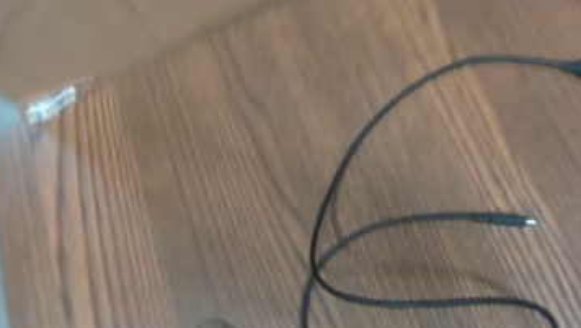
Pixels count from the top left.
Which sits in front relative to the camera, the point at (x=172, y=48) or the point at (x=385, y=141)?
The point at (x=385, y=141).
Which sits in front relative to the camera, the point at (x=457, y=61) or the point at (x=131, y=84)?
The point at (x=457, y=61).
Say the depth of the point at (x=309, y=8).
I'd estimate 18.4 in.
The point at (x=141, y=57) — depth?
About 19.3 in from the camera.
